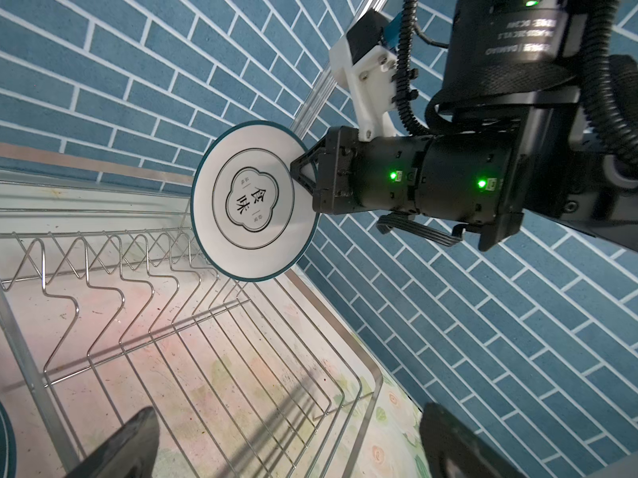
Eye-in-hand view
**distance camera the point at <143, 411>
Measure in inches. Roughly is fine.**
~3 in.

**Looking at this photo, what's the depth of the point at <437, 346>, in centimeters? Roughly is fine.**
~64 cm.

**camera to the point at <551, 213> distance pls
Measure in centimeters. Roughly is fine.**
~17 cm.

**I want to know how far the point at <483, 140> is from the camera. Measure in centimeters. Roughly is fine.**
~16 cm.

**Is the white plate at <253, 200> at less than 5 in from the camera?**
No.

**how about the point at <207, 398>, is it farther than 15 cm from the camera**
Yes.

